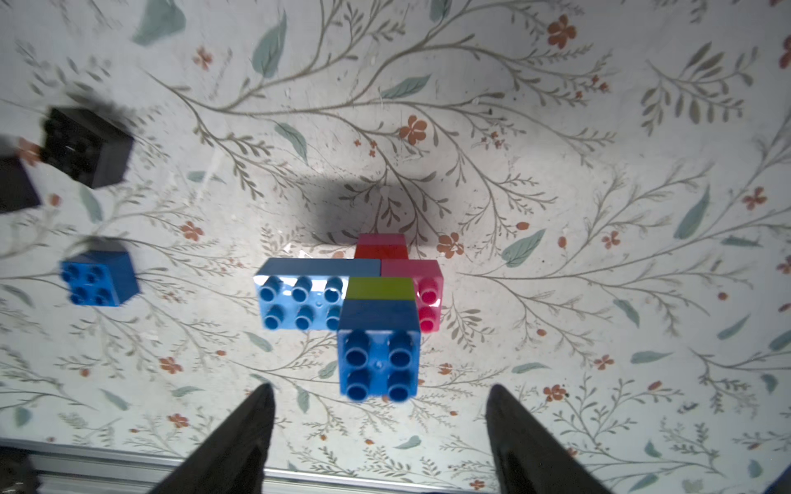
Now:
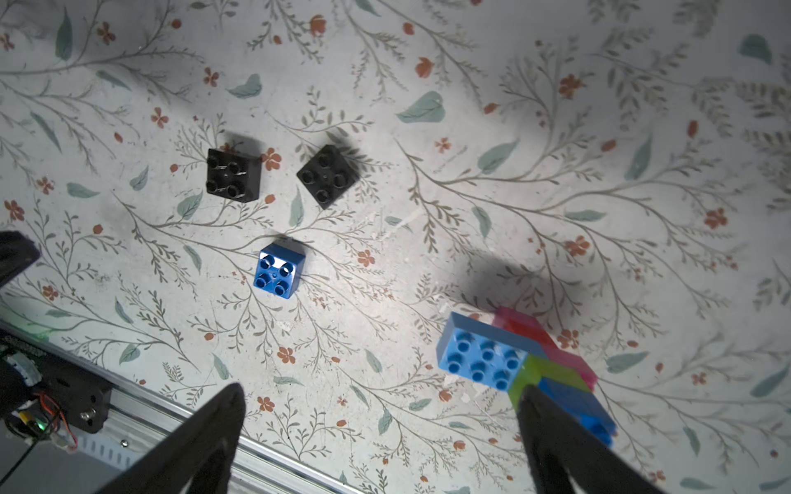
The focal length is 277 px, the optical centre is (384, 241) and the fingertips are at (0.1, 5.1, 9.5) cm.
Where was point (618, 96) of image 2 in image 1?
out of view
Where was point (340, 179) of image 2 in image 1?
[85, 146]
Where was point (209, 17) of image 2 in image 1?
out of view
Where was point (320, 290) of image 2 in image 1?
[164, 284]
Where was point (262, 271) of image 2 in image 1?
[72, 285]
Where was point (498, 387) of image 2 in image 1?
[330, 328]
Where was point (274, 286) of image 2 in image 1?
[93, 297]
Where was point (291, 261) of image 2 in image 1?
[99, 263]
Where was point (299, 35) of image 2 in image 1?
out of view
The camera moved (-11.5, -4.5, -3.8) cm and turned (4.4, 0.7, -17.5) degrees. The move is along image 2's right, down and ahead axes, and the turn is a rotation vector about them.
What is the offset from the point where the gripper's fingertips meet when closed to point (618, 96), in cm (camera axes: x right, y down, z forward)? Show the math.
Same point in image 1: out of view, so can't triangulate
Depth ~ 18.2 cm
Right of the camera ~ 15.5 cm
Down from the camera ~ -8.9 cm
Offset = (right, down, depth) - fingertips = (15.5, -8.9, 18.2) - (0.1, 5.1, 9.5) = (15.4, -14.0, 8.7) cm
If I closed now, would that point be between the fingertips? no
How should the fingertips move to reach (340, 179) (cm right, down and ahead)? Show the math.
Same point in image 1: (85, 146)
Lens distortion: small
With the camera's turn undone = (85, 146) rotated by (-4.4, -0.7, 17.5) degrees = (127, 85)
Disparity in x = 127 - 340 = -213 px
Pixels from centre = 127 - 384 = -257 px
Depth = (focal length * move right - pixels from centre * move ahead) / disparity = (277 * (-11.5) - (-257) * (-3.8)) / (-213) = (-3185.5 - 976.6) / (-213) = -4162.1 / (-213) = 19.5 cm
Right of the camera ~ -3.1 cm
Down from the camera ~ -4.1 cm
Offset = (right, down, depth) - fingertips = (-3.1, -4.1, 19.5) - (0.1, 5.1, 9.5) = (-3.2, -9.2, 10.0) cm
If I closed now, would that point be between the fingertips? no
